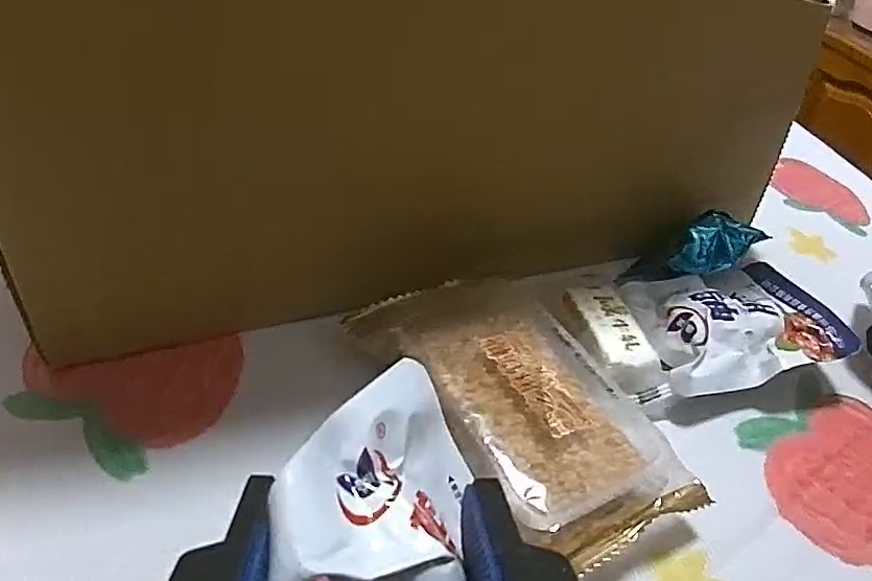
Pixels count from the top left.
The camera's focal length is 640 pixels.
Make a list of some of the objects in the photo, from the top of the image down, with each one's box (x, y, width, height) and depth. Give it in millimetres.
- teal foil candy: [617, 210, 153, 73], 224 mm
- white candy packet: [619, 260, 242, 148], 197 mm
- packaged rice cracker: [345, 281, 364, 292], 153 mm

